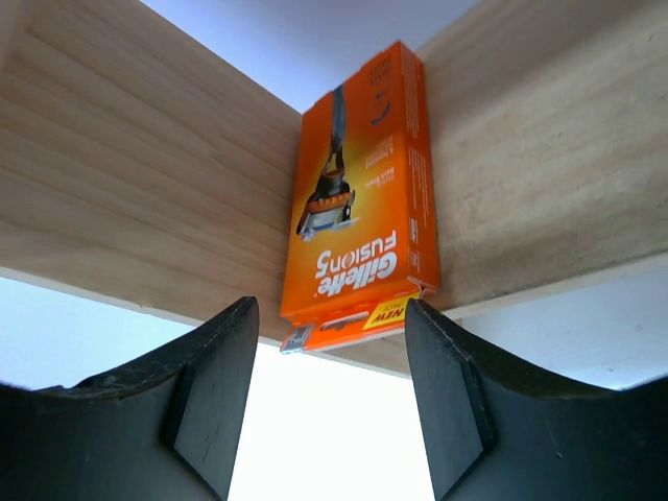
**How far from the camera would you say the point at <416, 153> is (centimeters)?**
23.5

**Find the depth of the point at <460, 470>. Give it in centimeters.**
8.2

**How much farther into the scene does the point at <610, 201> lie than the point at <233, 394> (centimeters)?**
4.9

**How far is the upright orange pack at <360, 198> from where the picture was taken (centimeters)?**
24.1

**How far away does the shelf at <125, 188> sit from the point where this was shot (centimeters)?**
21.9

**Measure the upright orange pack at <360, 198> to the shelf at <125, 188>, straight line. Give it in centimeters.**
12.9

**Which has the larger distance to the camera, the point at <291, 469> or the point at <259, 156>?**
point at <291, 469>

